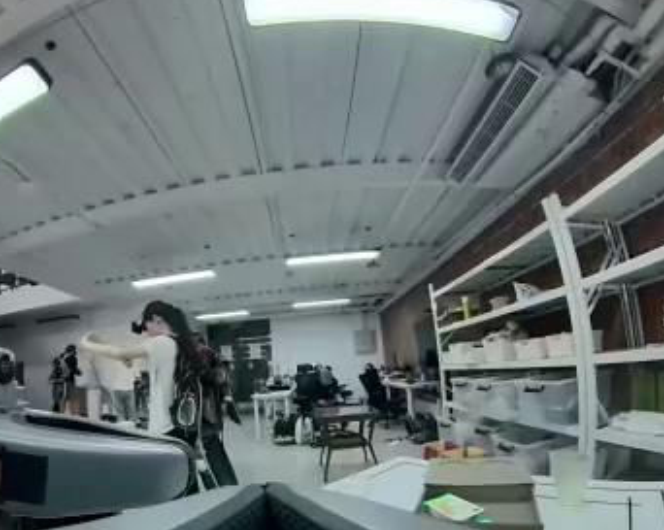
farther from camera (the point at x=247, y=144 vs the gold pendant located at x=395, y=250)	no gold pendant in view
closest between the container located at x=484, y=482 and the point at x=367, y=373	container located at x=484, y=482
